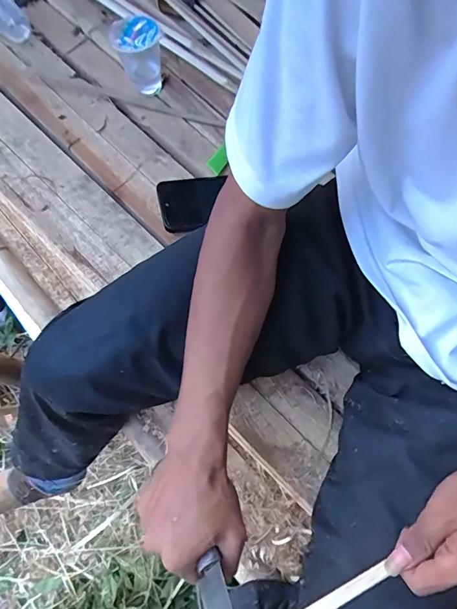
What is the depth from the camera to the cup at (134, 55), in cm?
64.1
